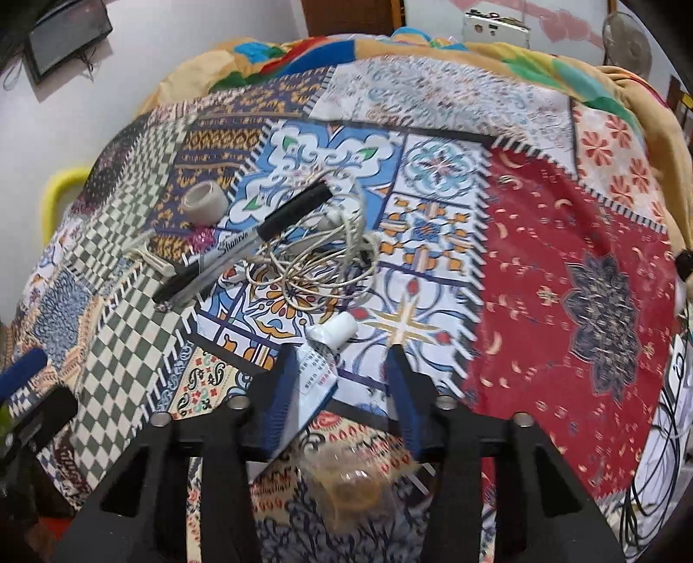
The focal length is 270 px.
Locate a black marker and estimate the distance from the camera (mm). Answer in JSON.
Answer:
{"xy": [243, 242], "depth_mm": 157}

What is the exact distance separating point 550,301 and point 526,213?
0.229ft

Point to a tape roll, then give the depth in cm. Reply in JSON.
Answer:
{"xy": [202, 202], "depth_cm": 18.5}

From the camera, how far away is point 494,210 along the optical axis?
162 mm

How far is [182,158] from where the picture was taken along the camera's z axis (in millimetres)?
251

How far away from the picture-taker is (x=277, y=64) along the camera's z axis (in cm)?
35.8

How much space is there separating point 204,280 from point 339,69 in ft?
0.883

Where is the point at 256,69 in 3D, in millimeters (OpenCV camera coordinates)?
(-158, -419, 373)

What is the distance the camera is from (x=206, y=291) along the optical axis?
16.8 cm

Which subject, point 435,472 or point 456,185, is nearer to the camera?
point 435,472

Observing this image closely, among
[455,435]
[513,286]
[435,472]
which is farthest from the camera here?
[513,286]

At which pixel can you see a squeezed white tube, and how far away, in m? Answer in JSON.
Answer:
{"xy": [320, 376], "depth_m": 0.123}

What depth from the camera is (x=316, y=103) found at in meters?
0.226

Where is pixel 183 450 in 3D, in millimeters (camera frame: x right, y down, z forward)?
(-48, 51, 61)

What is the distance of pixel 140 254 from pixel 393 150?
0.836 feet

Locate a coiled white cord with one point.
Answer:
(320, 260)

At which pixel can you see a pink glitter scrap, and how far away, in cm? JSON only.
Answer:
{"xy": [201, 238], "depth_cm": 19.5}

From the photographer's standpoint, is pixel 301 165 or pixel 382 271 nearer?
pixel 382 271

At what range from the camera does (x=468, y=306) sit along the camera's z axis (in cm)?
13.5

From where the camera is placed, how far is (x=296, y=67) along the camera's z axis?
0.889 feet

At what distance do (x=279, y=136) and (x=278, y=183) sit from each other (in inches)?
2.48

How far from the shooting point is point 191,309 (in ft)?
0.534

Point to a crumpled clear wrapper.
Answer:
(355, 481)
